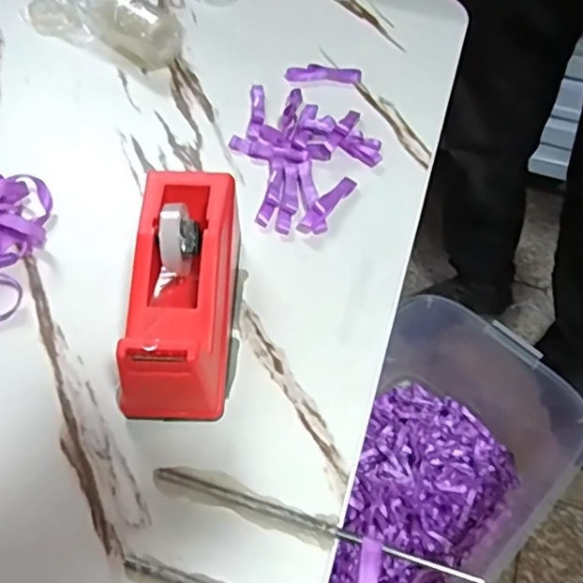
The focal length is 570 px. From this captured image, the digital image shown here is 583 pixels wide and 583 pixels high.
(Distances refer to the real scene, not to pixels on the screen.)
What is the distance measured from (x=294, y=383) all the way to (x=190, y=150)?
237mm

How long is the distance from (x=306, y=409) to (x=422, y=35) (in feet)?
1.45

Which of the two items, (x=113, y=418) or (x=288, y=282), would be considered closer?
(x=113, y=418)

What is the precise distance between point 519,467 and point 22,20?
3.344 ft

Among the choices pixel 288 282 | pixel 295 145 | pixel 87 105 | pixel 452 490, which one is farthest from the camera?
pixel 452 490

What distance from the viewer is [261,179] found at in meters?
0.47

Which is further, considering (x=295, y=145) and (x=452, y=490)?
(x=452, y=490)

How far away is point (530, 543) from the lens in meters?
1.00

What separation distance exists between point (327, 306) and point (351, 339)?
0.03 metres

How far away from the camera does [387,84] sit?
554 mm

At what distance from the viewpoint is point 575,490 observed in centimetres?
105.1

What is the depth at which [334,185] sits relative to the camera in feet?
1.51

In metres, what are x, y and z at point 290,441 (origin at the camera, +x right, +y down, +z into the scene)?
(-0.001, 0.090, 0.342)

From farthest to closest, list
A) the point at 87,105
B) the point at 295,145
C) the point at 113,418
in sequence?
the point at 87,105, the point at 295,145, the point at 113,418

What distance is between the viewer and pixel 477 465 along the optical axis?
102.6 centimetres

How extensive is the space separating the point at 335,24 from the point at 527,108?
0.37 m

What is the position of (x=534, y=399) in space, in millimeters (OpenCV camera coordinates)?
(478, 213, 1128)

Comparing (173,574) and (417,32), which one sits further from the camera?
(417,32)

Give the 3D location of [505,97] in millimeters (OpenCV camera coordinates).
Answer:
(300, -272, 802)

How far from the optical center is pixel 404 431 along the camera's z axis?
40.67 inches

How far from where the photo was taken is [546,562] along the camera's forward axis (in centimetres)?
97.7

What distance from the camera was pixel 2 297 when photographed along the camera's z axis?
398 mm

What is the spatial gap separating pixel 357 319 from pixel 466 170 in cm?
60.7
